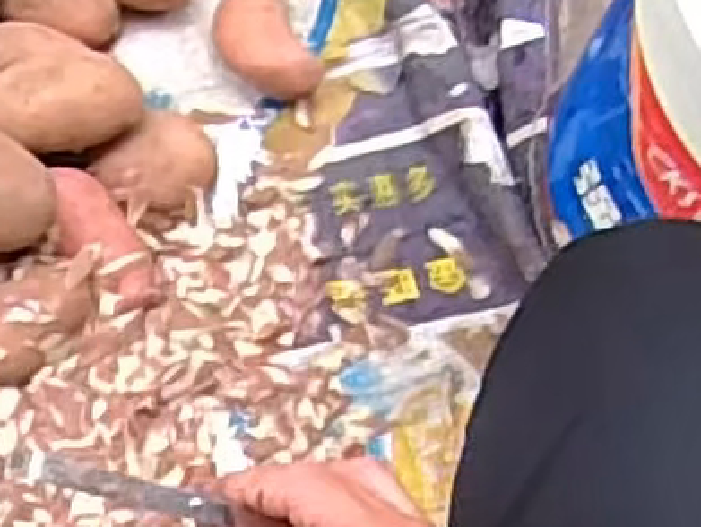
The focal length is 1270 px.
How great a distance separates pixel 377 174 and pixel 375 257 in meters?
0.06

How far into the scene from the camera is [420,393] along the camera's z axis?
2.874 ft

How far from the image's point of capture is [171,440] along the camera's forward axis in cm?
83.3

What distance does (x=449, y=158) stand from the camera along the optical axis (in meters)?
0.92

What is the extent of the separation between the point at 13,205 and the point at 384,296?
26.8 centimetres

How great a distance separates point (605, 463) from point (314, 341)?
0.40 meters

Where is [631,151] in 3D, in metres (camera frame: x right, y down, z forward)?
(0.152, -0.061, 0.732)

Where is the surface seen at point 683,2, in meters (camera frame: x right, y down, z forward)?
(0.151, -0.119, 0.618)

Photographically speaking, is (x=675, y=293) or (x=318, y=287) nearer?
(x=675, y=293)

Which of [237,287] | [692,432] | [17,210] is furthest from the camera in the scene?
[237,287]

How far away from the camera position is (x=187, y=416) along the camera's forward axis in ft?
2.76

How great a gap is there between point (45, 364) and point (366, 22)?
0.35 meters

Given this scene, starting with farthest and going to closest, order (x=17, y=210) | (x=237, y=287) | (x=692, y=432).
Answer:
1. (x=237, y=287)
2. (x=17, y=210)
3. (x=692, y=432)

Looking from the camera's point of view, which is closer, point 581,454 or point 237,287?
point 581,454

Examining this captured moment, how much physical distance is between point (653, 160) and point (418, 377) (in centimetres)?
24.5

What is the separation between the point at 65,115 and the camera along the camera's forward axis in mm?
822

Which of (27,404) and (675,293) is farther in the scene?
(27,404)

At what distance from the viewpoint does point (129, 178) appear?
866 mm

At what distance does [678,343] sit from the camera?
49.2 centimetres

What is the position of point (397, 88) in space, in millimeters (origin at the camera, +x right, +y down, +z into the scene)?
(33, -127, 951)

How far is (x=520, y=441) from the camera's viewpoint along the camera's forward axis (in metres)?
0.52

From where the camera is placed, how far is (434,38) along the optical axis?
93.5 centimetres

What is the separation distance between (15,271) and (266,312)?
0.17m
